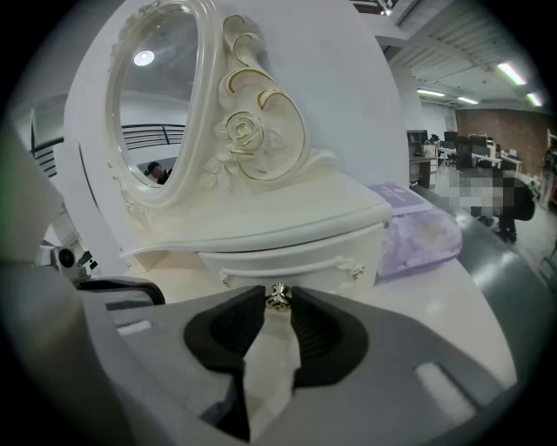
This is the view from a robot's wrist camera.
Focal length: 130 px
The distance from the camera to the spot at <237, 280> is 12.2 cm.
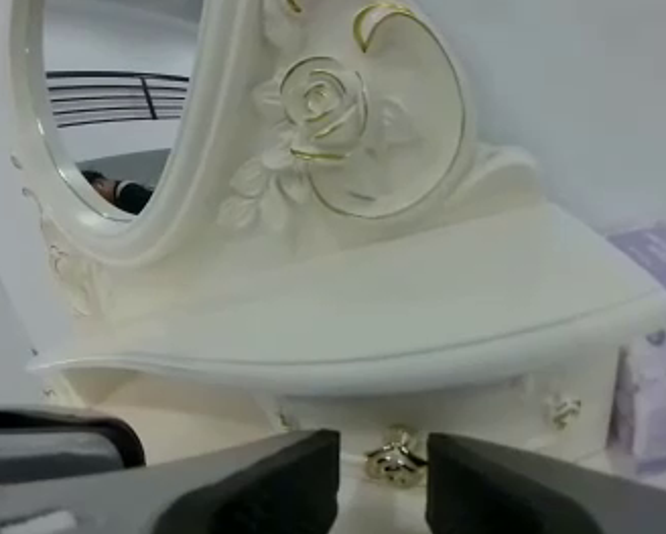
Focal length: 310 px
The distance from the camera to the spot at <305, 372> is 9.8 cm.
